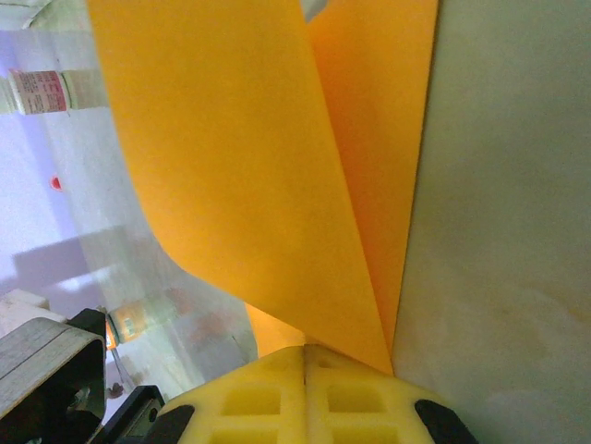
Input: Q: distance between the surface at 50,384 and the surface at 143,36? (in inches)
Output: It comes to 3.7 in.
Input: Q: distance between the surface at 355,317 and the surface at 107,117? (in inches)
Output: It comes to 7.4 in.
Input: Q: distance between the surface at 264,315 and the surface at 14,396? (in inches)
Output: It comes to 2.6 in.
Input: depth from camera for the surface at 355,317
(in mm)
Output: About 72 mm.
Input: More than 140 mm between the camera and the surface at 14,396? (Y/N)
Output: N.
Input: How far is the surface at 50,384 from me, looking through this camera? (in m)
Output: Roughly 0.098 m from the viewpoint.
